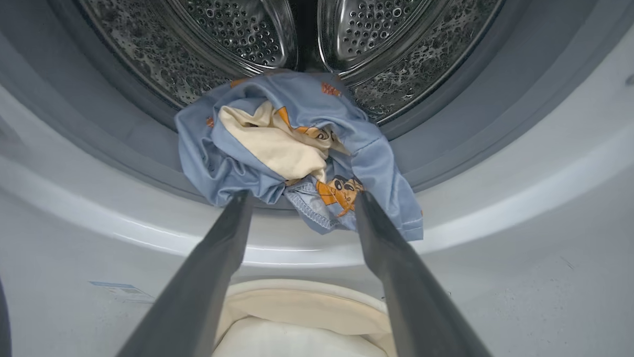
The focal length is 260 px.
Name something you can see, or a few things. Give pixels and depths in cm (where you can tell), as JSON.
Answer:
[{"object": "clothes", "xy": [293, 143], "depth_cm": 19.2}, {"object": "grey ring", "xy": [439, 123]}]

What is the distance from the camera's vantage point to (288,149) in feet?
0.629

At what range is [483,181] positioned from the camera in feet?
0.661

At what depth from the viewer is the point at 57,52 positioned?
0.137 meters

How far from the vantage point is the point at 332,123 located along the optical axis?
0.620 ft

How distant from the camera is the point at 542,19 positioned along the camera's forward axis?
12.9cm

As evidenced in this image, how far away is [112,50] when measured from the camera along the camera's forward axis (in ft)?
0.590

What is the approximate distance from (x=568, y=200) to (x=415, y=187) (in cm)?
11.6

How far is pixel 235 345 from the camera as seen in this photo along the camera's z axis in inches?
13.68

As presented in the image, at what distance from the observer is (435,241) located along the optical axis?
0.834 feet

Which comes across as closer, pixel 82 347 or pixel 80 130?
pixel 80 130

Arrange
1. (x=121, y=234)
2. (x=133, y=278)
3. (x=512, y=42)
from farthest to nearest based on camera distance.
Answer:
(x=133, y=278)
(x=121, y=234)
(x=512, y=42)

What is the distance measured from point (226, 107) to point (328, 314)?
275 millimetres

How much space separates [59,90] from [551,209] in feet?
1.165

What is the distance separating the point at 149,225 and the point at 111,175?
0.232 feet

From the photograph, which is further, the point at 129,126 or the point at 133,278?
the point at 133,278

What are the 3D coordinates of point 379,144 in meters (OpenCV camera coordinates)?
(0.046, -0.025, 0.189)

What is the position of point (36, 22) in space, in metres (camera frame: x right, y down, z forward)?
(-0.154, -0.085, 0.124)
